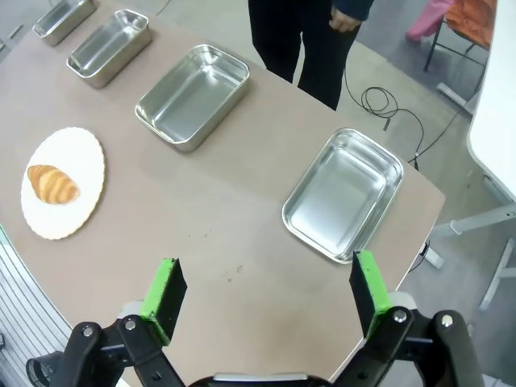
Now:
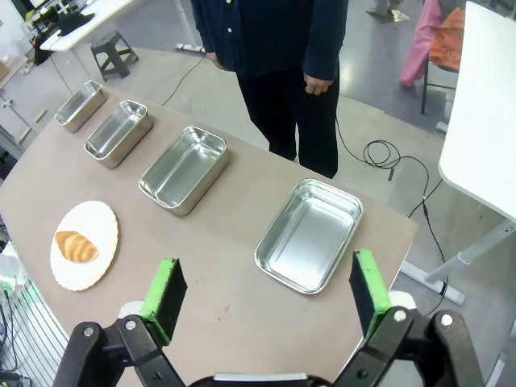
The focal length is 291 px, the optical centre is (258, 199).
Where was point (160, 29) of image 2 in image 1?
out of view
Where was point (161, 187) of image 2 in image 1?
[160, 114]
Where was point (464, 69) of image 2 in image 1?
[497, 46]
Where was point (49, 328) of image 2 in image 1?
[20, 275]
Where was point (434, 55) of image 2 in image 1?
[452, 18]
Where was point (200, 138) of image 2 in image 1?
[212, 59]
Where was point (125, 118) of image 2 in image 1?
[118, 30]
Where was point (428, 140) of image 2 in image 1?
[428, 99]
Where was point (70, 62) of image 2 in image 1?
out of view
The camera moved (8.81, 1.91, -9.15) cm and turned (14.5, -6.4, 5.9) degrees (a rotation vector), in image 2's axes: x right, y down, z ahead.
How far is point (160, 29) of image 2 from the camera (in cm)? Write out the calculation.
Same point in image 1: out of view, so can't triangulate
Depth by eye ≈ 286.7 cm
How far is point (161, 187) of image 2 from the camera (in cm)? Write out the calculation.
Same point in image 1: (160, 114)
Lens distortion: too large to triangulate
Depth by eye ≈ 62.4 cm
